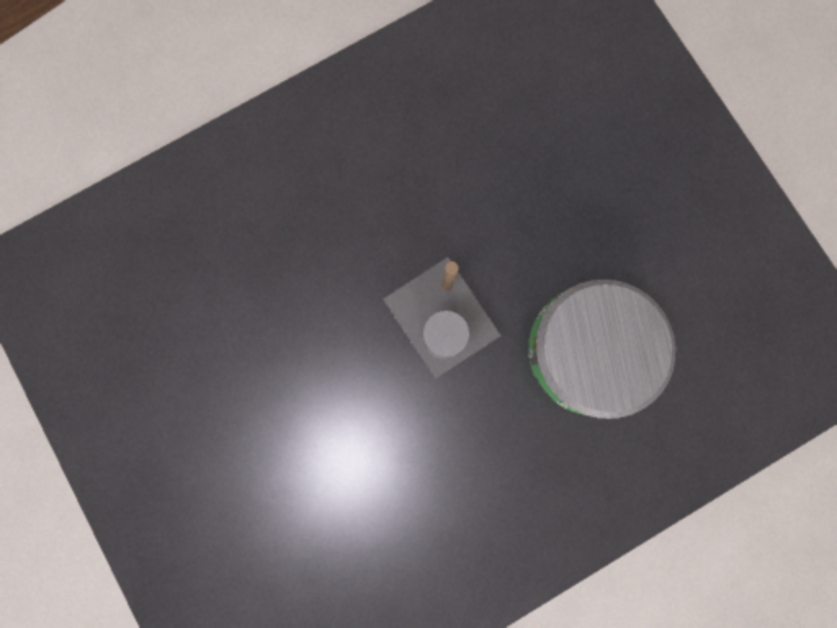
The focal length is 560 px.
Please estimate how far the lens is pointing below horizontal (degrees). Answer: 83
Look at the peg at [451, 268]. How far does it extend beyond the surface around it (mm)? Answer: 58
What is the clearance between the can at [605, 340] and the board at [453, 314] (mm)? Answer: 20
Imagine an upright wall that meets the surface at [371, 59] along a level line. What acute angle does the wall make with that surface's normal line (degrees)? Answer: 0
